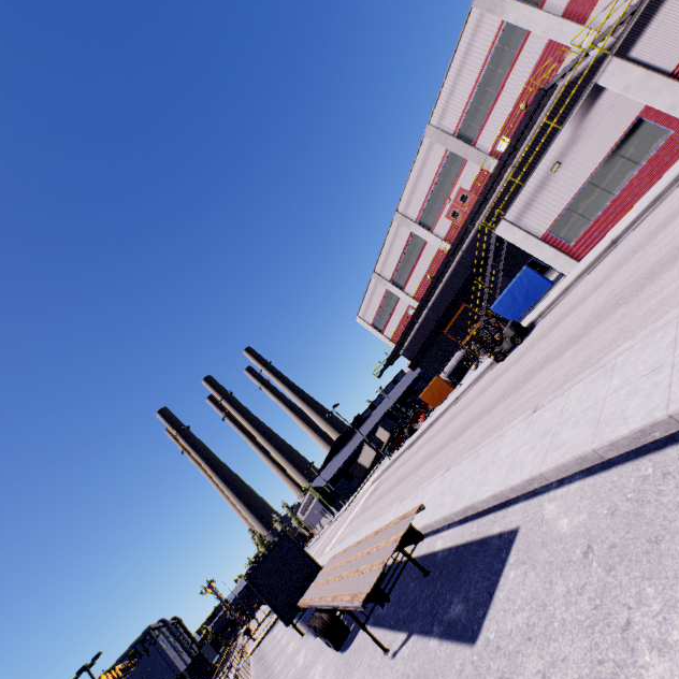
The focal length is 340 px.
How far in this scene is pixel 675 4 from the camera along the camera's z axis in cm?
1302

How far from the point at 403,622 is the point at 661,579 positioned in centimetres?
662

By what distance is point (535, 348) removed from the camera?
15230 mm

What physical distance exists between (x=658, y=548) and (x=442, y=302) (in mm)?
34586

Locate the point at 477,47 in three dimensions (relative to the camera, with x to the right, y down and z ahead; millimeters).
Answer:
(9520, -20010, 23615)

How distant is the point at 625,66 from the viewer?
570 inches

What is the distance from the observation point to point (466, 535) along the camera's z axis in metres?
8.46

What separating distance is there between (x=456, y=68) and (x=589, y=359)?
85.3ft

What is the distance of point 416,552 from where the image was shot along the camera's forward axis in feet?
36.0

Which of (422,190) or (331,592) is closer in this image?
(331,592)

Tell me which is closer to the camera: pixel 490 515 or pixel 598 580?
pixel 598 580

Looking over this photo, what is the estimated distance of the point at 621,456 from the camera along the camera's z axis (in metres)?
5.40

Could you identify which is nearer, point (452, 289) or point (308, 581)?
point (308, 581)

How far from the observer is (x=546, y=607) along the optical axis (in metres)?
4.60

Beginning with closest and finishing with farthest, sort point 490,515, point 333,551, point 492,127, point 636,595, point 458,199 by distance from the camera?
point 636,595 → point 490,515 → point 492,127 → point 333,551 → point 458,199

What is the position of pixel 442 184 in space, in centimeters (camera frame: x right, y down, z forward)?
(909, -1366, 3025)

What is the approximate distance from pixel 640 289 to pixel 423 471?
1327 cm

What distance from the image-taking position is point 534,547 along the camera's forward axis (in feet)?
18.8

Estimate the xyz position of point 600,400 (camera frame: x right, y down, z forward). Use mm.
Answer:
(4682, 1086, 6147)

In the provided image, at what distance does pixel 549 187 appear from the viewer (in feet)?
61.1

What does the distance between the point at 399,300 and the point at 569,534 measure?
3639 centimetres

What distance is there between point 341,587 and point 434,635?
2528mm

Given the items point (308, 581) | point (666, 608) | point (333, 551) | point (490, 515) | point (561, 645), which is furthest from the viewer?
point (333, 551)
